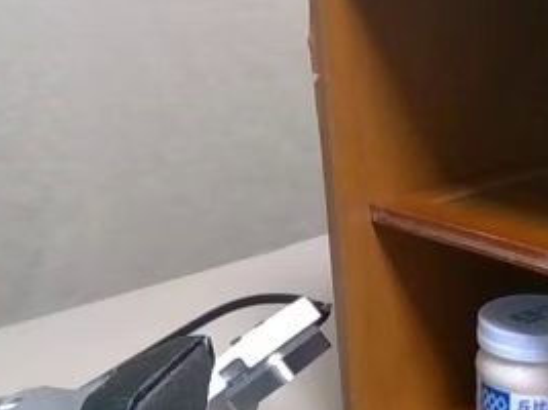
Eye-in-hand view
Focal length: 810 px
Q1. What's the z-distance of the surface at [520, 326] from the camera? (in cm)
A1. 39.1cm

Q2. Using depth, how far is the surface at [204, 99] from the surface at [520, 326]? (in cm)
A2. 60.0cm

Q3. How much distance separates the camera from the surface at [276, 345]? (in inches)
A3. 15.7in

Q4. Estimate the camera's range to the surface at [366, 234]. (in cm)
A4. 43.3cm

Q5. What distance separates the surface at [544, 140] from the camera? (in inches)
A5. 20.1in

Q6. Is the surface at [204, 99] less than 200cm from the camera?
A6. yep

